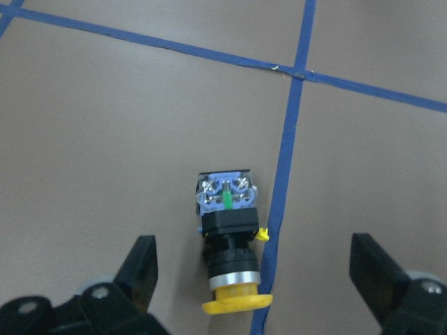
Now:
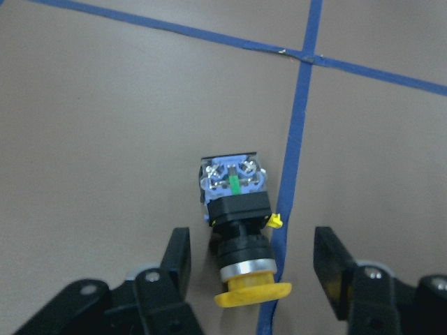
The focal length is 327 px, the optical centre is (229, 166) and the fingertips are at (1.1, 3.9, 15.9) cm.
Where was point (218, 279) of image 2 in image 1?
[207, 287]
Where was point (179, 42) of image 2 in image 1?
[178, 60]
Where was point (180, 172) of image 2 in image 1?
[178, 186]
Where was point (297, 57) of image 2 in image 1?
[289, 73]
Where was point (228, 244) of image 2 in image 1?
[218, 256]
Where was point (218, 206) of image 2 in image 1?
[211, 219]
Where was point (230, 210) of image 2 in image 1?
[221, 224]
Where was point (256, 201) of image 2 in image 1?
[246, 216]
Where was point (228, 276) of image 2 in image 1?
[215, 286]
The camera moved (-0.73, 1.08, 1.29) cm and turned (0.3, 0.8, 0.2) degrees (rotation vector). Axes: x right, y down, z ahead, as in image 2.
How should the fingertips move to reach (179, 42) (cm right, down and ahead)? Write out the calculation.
Same point in image 1: (178, 60)
Lens distortion: small
Without the rotation = (178, 60) rotated by (-0.3, -0.8, -0.2) degrees = (173, 62)
Shift in y = 62 - 42 = 20 px
Pixels from centre = 62 - 166 = -104 px
Depth = (focal length · move down - pixels from centre · move ahead) / shift = (327 · 1.08 - (-104) · 1.29) / 20 = (353.16 - (-134.16)) / 20 = 487.32 / 20 = 24.4 cm
Right of the camera = (x - centre x) · depth / focal length = (179 - 229) · 24.4 / 327 = -3.7 cm
Down from the camera = (y - centre y) · depth / focal length = (42 - 166) · 24.4 / 327 = -9.3 cm
Offset = (right, down, depth) - fingertips = (-3.7, -9.3, 24.4) - (1.1, 3.9, 15.9) = (-4.8, -13.2, 8.5) cm
Would closing now pinch that exact spot? no
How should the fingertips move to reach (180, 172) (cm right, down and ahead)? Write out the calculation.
Same point in image 1: (178, 186)
Lens distortion: small
Without the rotation = (178, 186) rotated by (-0.3, -0.8, -0.2) degrees = (173, 188)
Shift in y = 188 - 172 = 16 px
Pixels from centre = 188 - 166 = 22 px
Depth = (focal length · move down - pixels from centre · move ahead) / shift = (327 · 1.08 - 22 · 1.29) / 16 = (353.16 - 28.38) / 16 = 324.78 / 16 = 20.3 cm
Right of the camera = (x - centre x) · depth / focal length = (180 - 229) · 20.3 / 327 = -3.0 cm
Down from the camera = (y - centre y) · depth / focal length = (172 - 166) · 20.3 / 327 = 0.4 cm
Offset = (right, down, depth) - fingertips = (-3.0, 0.4, 20.3) - (1.1, 3.9, 15.9) = (-4.1, -3.5, 4.4) cm
Would closing now pinch that exact spot? no
